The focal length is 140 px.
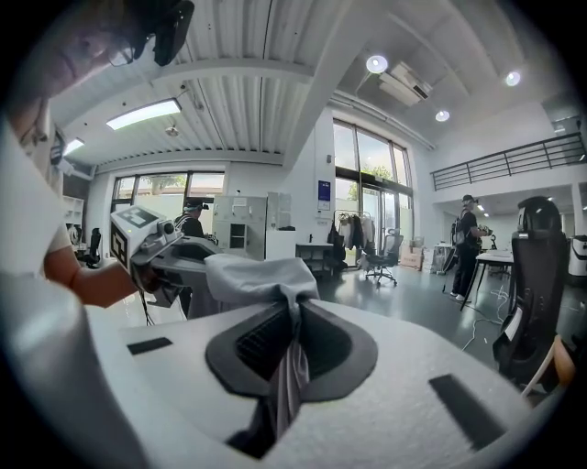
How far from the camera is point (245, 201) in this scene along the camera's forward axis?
2.202m

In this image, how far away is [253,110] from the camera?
1.478m

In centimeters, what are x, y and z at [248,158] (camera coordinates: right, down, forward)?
(-92.7, -142.4, 253.5)

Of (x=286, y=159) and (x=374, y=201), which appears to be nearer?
(x=286, y=159)

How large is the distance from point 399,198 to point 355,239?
259.2cm

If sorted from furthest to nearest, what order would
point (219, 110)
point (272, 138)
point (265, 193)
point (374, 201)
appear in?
point (374, 201) → point (265, 193) → point (272, 138) → point (219, 110)

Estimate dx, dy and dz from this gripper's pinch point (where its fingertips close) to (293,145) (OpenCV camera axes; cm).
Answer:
(0.8, -136.4, 184.5)

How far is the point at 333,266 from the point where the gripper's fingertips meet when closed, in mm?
2877

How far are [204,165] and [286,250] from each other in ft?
7.985

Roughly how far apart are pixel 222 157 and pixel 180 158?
0.972 m

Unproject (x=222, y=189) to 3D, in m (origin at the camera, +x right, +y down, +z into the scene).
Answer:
(-1.422, -0.796, 2.504)

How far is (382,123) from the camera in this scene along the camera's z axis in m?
3.264

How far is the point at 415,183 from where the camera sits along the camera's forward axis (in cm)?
366.3

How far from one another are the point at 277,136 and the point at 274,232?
64.97 inches

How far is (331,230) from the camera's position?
293.5 centimetres

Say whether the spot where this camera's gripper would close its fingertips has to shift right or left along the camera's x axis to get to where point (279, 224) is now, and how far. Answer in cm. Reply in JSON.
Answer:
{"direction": "left", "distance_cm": 24.2}

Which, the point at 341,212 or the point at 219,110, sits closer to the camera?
the point at 219,110

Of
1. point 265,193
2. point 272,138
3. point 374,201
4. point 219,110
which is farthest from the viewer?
point 374,201

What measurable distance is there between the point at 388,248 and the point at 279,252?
2.341 metres

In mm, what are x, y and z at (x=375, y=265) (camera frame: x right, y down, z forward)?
(1636, 725, 2474)

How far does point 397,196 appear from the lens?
3.745m

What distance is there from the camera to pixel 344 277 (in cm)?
284.7

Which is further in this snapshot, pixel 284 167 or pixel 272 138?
pixel 284 167

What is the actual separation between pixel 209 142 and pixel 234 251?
6.874 feet

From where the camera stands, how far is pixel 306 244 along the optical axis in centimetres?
250.2

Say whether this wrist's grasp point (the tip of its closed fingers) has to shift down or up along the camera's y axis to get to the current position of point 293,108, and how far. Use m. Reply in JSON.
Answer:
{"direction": "up", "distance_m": 1.635}

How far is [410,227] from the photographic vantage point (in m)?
3.825
